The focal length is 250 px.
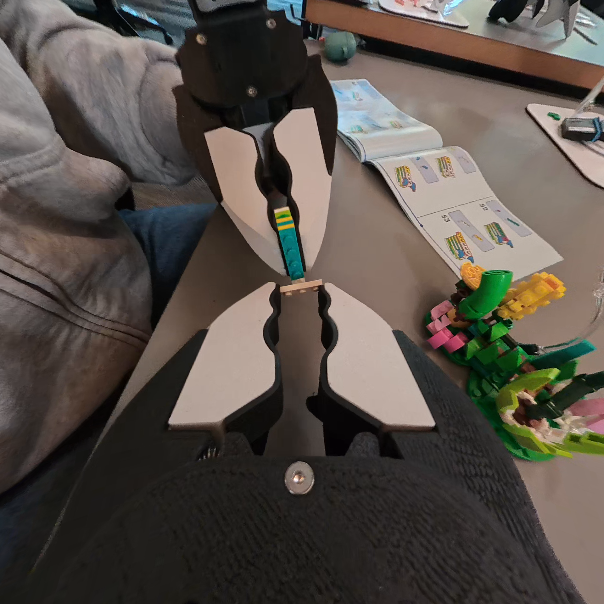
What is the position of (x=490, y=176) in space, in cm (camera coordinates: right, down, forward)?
(23.4, -15.5, 31.4)

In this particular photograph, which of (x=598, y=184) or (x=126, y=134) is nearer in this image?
(x=126, y=134)

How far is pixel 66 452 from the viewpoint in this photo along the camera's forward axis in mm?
224

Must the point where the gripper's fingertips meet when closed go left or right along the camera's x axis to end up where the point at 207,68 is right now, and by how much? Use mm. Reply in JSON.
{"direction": "left", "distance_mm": 53}

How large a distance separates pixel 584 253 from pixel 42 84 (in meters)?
0.509

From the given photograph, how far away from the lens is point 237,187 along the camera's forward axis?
0.144 m

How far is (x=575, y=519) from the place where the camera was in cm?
14.5

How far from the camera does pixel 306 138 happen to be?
14.5cm

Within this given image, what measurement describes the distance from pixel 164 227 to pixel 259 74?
255 mm

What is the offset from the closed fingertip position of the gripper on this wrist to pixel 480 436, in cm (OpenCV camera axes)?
(4.3, 4.0, -8.4)

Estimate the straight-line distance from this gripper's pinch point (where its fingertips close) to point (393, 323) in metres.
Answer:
0.089

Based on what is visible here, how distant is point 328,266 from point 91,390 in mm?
232

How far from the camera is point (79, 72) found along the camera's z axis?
193 mm

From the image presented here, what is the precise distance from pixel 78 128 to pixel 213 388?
27.0 centimetres

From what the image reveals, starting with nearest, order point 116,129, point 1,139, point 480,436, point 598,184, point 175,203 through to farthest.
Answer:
1. point 480,436
2. point 1,139
3. point 116,129
4. point 598,184
5. point 175,203

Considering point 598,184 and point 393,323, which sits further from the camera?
point 598,184

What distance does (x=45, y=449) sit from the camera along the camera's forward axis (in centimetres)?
19.8

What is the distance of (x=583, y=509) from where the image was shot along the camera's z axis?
14.7cm

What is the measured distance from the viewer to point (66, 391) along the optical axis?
20.6cm

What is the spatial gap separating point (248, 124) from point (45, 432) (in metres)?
0.272

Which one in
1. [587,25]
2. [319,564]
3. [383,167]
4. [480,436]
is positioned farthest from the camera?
[587,25]

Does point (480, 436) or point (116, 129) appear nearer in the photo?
point (480, 436)

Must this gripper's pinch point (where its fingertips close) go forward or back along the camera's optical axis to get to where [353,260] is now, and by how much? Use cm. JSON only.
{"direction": "forward", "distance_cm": 7.5}

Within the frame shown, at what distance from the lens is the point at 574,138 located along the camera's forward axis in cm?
37.8

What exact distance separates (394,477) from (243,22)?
8.74 inches

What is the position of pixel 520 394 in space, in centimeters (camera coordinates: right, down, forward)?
(12.9, 5.5, 15.0)

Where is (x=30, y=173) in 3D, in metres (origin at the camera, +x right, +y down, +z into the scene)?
(-0.160, -0.076, 0.150)
